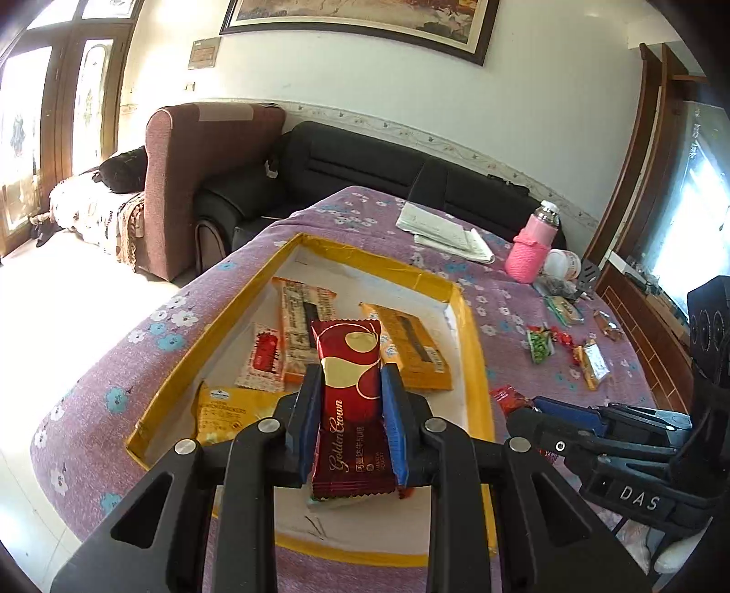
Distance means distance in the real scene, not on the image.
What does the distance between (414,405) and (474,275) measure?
1.419 feet

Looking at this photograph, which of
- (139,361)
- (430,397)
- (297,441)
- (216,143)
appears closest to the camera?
(297,441)

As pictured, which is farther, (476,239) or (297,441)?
(476,239)

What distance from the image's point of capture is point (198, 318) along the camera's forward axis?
0.777 feet

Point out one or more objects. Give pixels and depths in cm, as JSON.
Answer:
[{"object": "shallow yellow-rimmed cardboard tray", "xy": [475, 347], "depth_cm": 26.1}, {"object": "dark-red gold-swirled wafer packet", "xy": [350, 406], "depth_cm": 10.6}]

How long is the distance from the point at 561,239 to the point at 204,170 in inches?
80.80

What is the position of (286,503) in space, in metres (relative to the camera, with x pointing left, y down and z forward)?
(0.041, 0.129, 0.140)

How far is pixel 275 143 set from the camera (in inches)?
59.69

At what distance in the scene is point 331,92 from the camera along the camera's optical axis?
4.795 feet

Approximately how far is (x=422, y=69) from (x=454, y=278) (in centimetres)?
161.9

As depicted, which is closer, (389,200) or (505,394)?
(505,394)

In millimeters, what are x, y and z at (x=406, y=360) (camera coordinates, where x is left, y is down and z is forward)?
(-46, 51, 230)

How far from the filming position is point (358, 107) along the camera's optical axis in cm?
149.0

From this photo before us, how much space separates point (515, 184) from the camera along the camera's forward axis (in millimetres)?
1462

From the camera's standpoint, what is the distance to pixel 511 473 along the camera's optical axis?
5.4 cm

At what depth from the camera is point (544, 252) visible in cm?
48.1

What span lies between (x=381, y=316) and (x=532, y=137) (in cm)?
184.2

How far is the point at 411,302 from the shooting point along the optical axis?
36.1 cm
